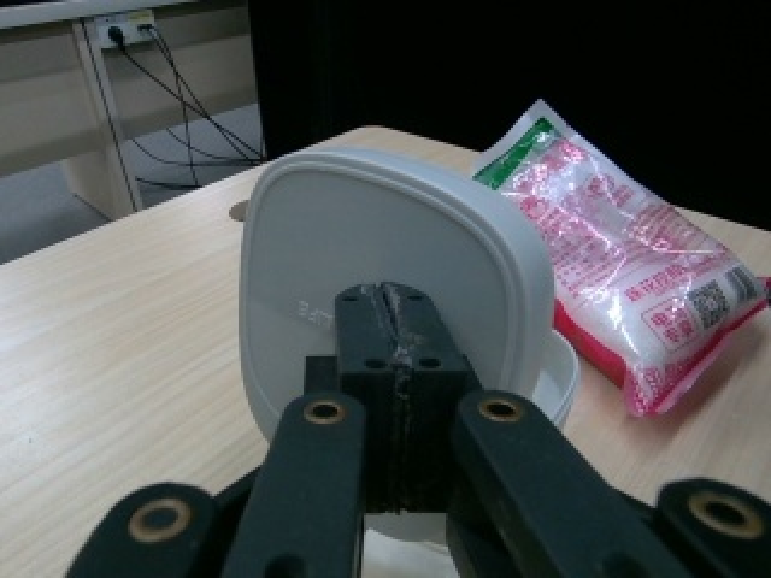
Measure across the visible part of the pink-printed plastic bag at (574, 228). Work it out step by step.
Physical size ≈ 19.7 cm
Endpoints: (490, 150), (714, 358)
Size in the image = √((714 - 490)² + (358 - 150)²) = 306 px
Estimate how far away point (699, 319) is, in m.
0.279
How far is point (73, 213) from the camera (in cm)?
192.9
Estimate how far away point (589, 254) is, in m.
0.313
